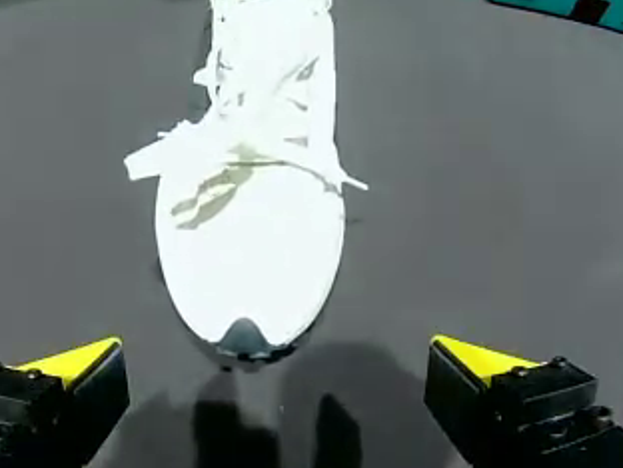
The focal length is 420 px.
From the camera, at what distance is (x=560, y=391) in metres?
0.072

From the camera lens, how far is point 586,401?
73 mm

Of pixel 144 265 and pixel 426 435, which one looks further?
pixel 144 265

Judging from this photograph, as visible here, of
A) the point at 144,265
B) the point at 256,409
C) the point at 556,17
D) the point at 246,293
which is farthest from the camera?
the point at 556,17

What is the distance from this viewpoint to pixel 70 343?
0.216 m

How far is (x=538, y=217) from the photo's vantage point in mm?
284

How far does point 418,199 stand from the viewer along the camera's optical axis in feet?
0.920

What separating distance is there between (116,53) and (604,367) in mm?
461

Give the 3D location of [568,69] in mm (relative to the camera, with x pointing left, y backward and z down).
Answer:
(-280, -369, -167)

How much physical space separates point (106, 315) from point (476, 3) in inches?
18.33

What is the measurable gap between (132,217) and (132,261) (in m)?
0.031

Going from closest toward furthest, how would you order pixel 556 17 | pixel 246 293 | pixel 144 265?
1. pixel 246 293
2. pixel 144 265
3. pixel 556 17

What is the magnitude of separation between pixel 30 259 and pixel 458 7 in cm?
45.9

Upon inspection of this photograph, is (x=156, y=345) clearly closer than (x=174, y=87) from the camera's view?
Yes

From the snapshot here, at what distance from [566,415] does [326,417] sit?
0.539ft

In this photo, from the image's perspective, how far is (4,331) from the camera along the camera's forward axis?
212 mm

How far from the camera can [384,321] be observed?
0.243 metres

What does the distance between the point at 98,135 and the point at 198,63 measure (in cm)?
10.1

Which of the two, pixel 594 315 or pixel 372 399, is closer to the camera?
pixel 372 399

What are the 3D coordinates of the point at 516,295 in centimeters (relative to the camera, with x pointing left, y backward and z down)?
(-13.6, -25.7, 4.2)

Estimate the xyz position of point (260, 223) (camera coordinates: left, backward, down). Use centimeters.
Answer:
(2.3, -18.9, -0.5)

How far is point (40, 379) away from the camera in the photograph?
0.222ft

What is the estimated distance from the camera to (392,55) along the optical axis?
341 mm
